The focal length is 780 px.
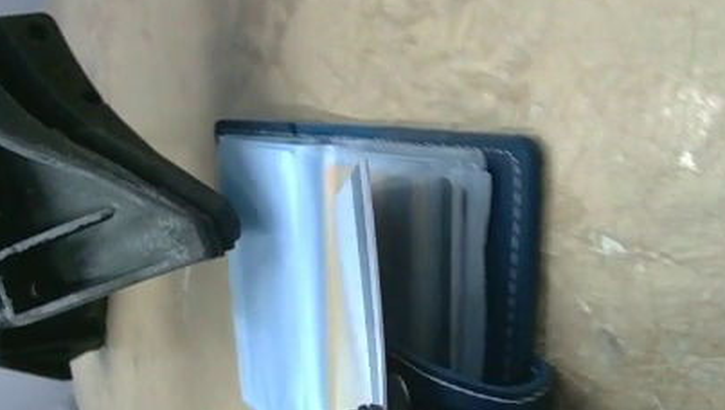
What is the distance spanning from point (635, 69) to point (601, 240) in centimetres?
2.9

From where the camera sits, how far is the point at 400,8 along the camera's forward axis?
0.613 ft

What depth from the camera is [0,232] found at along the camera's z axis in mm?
252

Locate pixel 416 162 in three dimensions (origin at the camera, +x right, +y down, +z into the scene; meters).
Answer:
(0.012, -0.009, 0.169)

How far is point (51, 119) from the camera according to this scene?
10.40 inches

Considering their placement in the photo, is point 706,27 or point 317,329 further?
point 317,329

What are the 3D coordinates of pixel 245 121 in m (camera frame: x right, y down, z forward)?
(-0.038, -0.027, 0.262)

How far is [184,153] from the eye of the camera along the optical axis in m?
0.368

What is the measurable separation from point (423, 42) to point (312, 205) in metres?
0.062

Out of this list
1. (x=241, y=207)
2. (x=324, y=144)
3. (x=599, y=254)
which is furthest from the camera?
(x=241, y=207)

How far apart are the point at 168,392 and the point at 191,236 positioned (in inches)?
9.46

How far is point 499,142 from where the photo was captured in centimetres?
15.1

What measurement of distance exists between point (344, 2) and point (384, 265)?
0.252 ft

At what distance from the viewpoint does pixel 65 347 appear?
0.598 metres

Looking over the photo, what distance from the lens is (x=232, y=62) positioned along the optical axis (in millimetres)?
294

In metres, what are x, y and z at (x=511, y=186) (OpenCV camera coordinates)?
(0.028, -0.003, 0.146)

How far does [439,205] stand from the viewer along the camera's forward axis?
16.3cm

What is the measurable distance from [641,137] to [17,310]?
0.207 m

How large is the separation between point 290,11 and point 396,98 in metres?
0.070

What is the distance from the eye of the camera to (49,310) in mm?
256

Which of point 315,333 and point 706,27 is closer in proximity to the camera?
point 706,27

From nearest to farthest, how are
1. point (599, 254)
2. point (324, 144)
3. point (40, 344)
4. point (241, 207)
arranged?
point (599, 254) → point (324, 144) → point (241, 207) → point (40, 344)

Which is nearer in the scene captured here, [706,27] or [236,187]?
[706,27]
